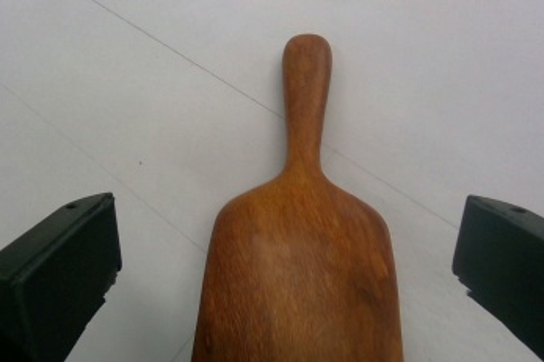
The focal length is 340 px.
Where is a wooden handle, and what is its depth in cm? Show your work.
Position in the image: (308, 58)
Opposite edges: (286, 101), (325, 104)
Size in pixels = sqrt((325 - 286)**2 + (104 - 101)**2) = 39 px
Actual size ~ 2.2 cm
Distance = focal length * actual size / size in pixels = 340 * 2.2 / 39 = 19.2 cm
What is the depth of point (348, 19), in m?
0.231
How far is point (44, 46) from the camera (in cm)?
24.9
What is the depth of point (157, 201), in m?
0.203
